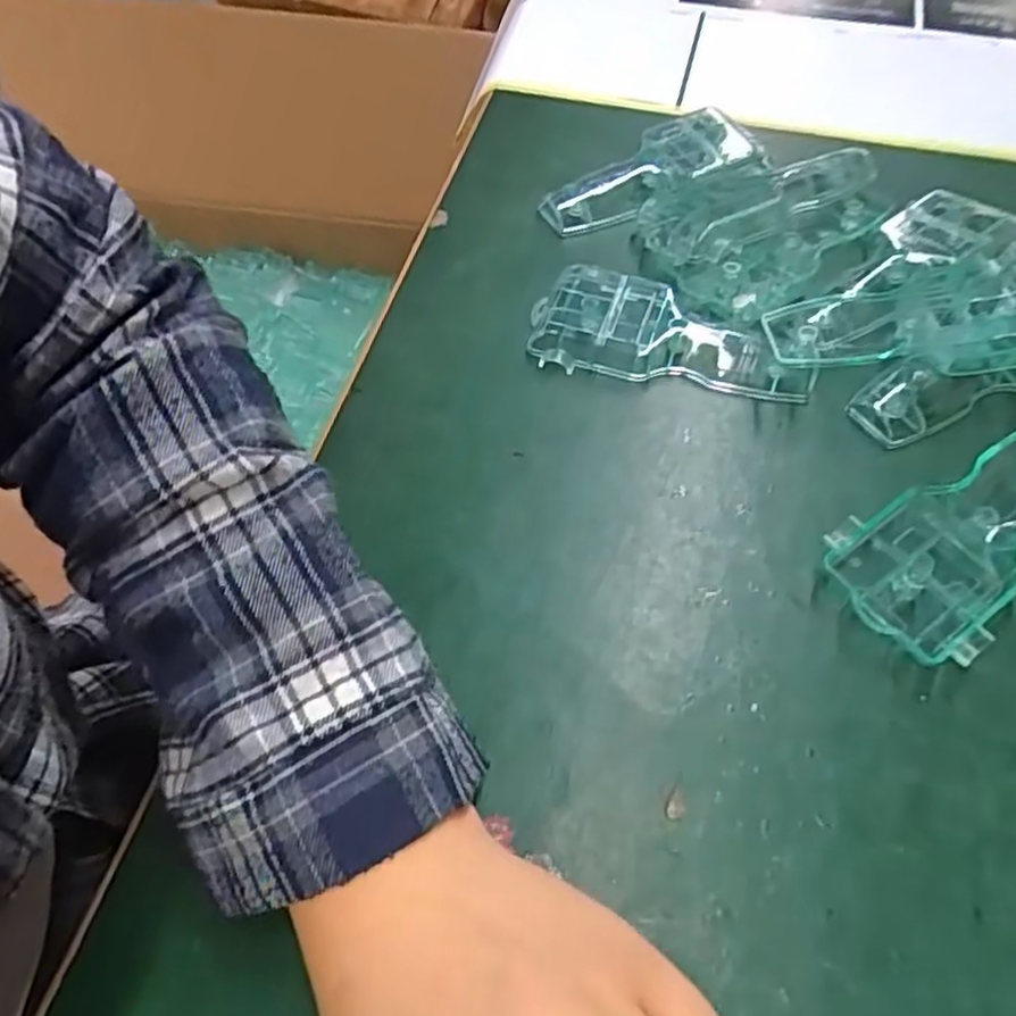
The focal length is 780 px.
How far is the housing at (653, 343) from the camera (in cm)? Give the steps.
Edge pixels: (531, 323), (817, 371)
Actual span ~ 13.0 cm
Apparent span = sqrt((817 - 531)**2 + (371 - 323)**2) = 290 px
Depth = focal length * actual span / apparent span = 780 * 13.0 / 290 = 35.0 cm
